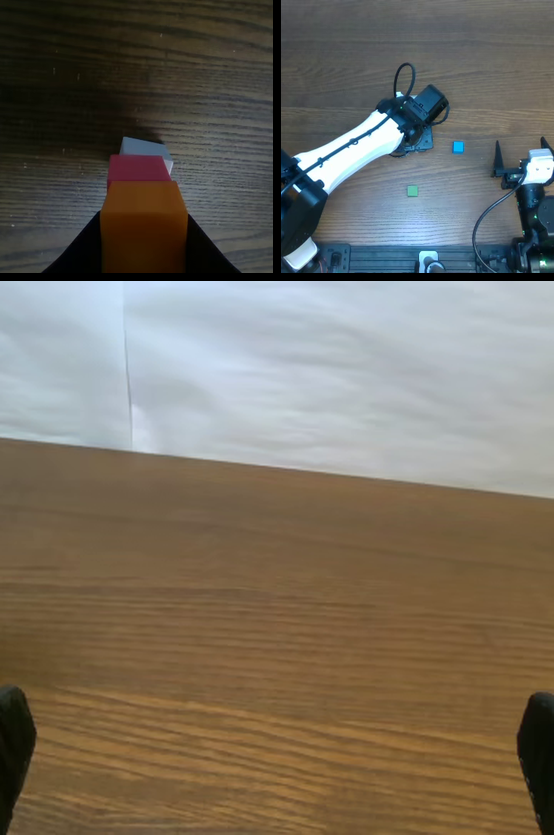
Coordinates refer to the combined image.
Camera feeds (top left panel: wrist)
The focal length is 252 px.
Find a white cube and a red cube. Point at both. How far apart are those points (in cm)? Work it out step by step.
White cube: at (148, 147), depth ≈ 14.4 cm
Red cube: at (138, 169), depth ≈ 11.1 cm
Offset across the image ≈ 0.9 cm
Depth offset = 14.4 - 11.1 = 3.3 cm
Total distance = √(offset across the image² + depth offset²) = √(0.9² + 3.3²) = 3.4 cm
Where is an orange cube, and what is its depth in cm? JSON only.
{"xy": [144, 219], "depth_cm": 7.8}
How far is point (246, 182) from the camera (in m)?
0.163
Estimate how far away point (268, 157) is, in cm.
15.9
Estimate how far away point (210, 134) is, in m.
0.151
